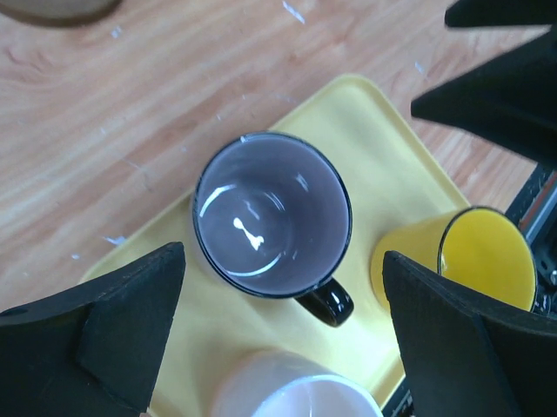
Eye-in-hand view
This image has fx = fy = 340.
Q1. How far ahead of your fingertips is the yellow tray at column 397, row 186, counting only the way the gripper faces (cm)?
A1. 14.1

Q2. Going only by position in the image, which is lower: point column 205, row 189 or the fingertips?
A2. the fingertips

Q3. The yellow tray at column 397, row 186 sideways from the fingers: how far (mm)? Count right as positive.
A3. 103

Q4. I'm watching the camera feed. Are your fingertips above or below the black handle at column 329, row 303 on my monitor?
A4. above

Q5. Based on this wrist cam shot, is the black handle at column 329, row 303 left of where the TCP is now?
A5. no

